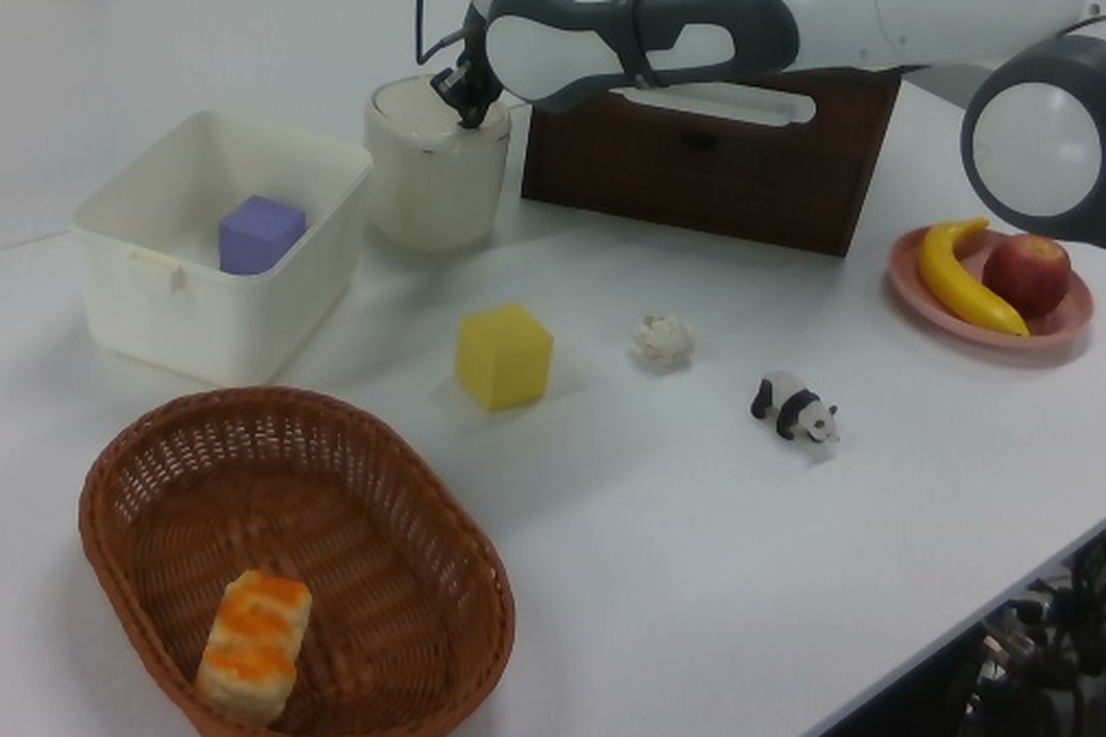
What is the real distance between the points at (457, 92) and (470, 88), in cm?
5.2
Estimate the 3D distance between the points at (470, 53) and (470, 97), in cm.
7.6
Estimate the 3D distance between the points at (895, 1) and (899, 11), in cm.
0.7
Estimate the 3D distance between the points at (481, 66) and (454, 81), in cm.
2.7
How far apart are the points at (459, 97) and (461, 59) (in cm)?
3.5
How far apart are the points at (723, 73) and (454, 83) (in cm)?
36.8
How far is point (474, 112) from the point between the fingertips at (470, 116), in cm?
2.6
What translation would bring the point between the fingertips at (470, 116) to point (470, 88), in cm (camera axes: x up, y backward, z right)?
2.2, 4.6, 0.0
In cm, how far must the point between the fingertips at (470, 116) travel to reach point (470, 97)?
5.6
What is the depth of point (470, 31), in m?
1.130
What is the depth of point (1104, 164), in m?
0.633
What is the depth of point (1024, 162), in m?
0.653
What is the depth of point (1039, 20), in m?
0.711
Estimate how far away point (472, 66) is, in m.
1.150
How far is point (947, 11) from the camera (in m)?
0.737
